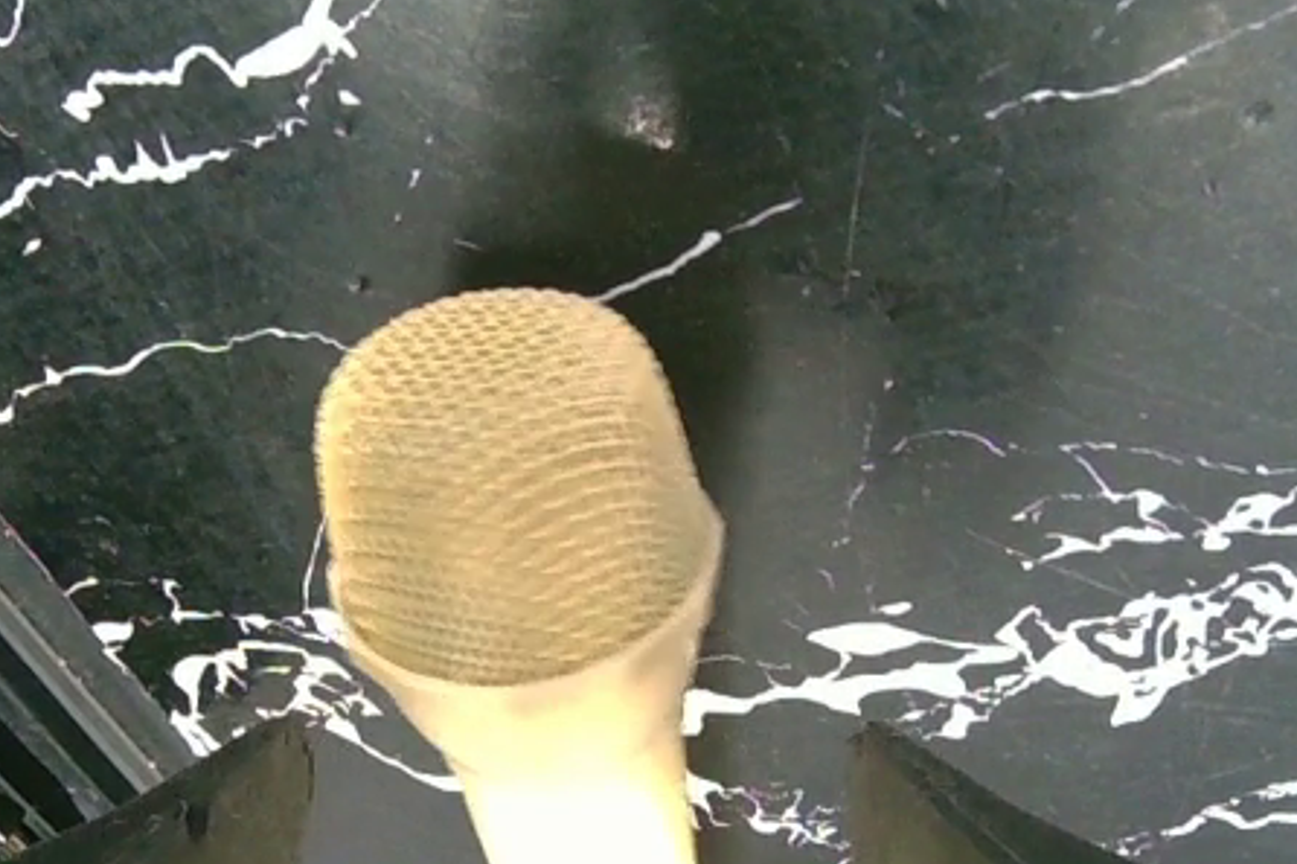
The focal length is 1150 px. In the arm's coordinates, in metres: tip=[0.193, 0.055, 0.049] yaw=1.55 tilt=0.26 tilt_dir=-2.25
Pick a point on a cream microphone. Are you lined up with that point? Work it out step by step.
Cream microphone: at (527, 530)
Where the gripper would land: (571, 745)
Gap right in the picture: about -0.004 m
Gap up in the picture: about 0.038 m
Picture right, in the arm's axes = (cos(yaw), sin(yaw)) = (cos(1.55), sin(1.55)) = (0.021, 1.000)
Picture up, in the arm's axes = (-sin(yaw), cos(yaw)) = (-1.000, 0.021)
Move = gap right * picture right + gap up * picture up = -0.004 * (0.021, 1.000) + 0.038 * (-1.000, 0.021) = (-0.038, -0.003) m
Target = tip + move = (0.193, 0.055) + (-0.038, -0.003) = (0.155, 0.052) m
Distance to move = sqrt((-0.038)^2 + (-0.003)^2) = 0.038 m
Lined up (within 0.02 m)? 0.038 >= 0.02, so no
